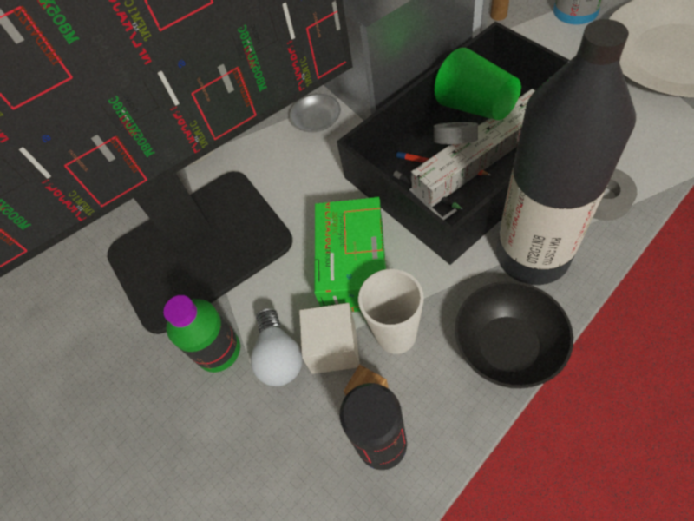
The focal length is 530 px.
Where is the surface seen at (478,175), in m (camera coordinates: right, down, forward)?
(0.176, -0.113, 0.712)

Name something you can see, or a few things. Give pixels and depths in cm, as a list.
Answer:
- cup (476, 86): 67.6 cm
- monitor (147, 120): 53.2 cm
- cube (329, 339): 56.8 cm
- bulb (274, 352): 56.7 cm

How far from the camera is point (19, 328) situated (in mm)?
694

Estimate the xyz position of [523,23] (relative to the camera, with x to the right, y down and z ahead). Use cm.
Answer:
(28.3, -38.1, 85.3)

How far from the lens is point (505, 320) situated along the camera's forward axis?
1.989 feet

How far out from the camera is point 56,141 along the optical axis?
0.492 metres

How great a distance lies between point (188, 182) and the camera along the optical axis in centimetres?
78.0

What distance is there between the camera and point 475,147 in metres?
0.685

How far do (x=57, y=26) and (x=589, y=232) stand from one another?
0.596 metres

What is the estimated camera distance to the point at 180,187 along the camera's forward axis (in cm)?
63.0

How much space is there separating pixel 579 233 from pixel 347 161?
0.301 metres

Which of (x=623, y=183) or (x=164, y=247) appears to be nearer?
(x=623, y=183)

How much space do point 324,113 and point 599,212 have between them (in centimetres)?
41.2

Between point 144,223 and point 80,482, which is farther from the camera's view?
point 144,223

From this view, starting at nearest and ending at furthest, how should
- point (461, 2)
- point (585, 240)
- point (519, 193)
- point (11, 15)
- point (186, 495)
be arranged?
point (11, 15), point (519, 193), point (186, 495), point (585, 240), point (461, 2)

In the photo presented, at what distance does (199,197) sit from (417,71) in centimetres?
35.3

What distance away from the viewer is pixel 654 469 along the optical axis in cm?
128.8

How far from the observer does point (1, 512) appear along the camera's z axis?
0.579m
